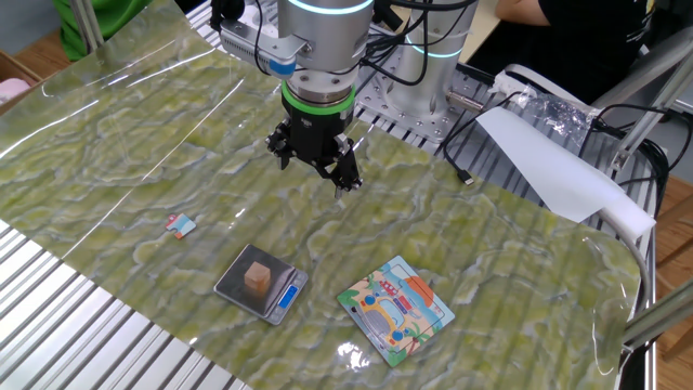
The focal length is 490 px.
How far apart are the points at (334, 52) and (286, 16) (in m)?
0.058
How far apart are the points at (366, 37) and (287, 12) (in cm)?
8.8
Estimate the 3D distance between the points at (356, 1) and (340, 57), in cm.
6.4
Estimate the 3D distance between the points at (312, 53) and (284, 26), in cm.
4.0
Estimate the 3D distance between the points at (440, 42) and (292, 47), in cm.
56.3
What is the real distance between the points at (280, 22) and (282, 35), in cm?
1.4
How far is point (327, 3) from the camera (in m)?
0.454
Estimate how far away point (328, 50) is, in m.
0.497
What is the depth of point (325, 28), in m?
0.477
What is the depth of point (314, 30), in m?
0.480
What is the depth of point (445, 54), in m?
1.016
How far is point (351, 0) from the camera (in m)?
0.458
